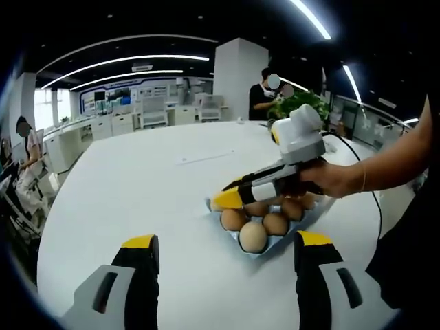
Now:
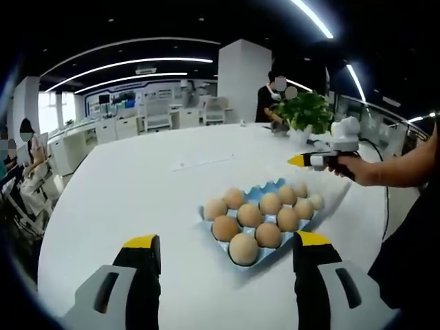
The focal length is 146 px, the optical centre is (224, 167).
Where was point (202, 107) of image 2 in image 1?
[198, 105]
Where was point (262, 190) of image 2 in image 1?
hidden
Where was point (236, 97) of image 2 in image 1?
[232, 95]
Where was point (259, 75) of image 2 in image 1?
[255, 74]
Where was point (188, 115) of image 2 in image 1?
[183, 113]
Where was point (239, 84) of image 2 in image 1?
[235, 82]
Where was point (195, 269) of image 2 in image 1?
[205, 261]
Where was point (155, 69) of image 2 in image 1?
[151, 66]
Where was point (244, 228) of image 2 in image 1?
[252, 218]
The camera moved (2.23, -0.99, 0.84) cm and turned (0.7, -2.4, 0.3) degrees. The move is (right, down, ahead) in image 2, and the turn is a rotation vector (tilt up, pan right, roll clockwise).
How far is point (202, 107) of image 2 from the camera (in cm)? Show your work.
In image 1: (198, 105)
Lens distortion: too large to triangulate
Estimated depth ≈ 275.1 cm
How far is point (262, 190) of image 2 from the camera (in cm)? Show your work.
In image 1: hidden, so can't triangulate
Estimated depth ≈ 32.4 cm
